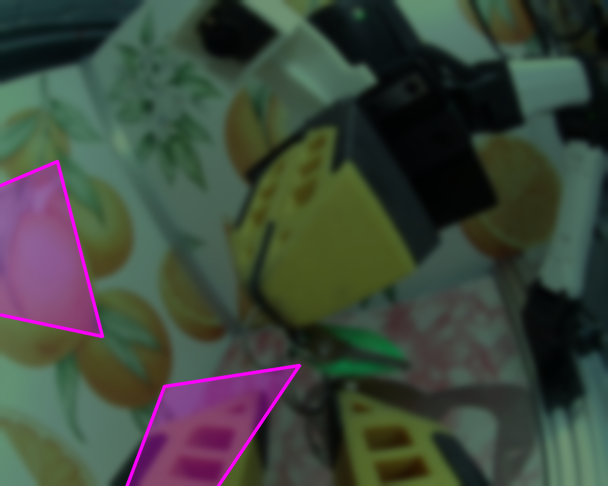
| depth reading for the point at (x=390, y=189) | 0.09 metres |
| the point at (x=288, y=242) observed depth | 0.08 metres |
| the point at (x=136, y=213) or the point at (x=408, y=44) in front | the point at (x=408, y=44) |
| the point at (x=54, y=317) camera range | 0.47 metres |
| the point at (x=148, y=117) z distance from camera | 0.68 metres |
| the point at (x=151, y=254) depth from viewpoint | 0.75 metres |
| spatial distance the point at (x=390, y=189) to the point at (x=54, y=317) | 0.65 metres |
